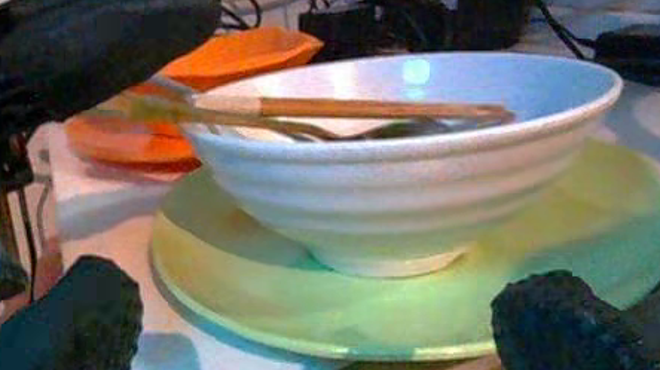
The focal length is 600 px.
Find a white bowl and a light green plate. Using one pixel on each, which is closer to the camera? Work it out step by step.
White bowl: at (381, 208), depth ≈ 17.5 cm
Light green plate: at (602, 223), depth ≈ 23.5 cm
Comparison: 17.5 < 23.5
Answer: white bowl
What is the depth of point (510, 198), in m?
0.177
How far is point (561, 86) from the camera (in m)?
0.232
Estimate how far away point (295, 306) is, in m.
0.207
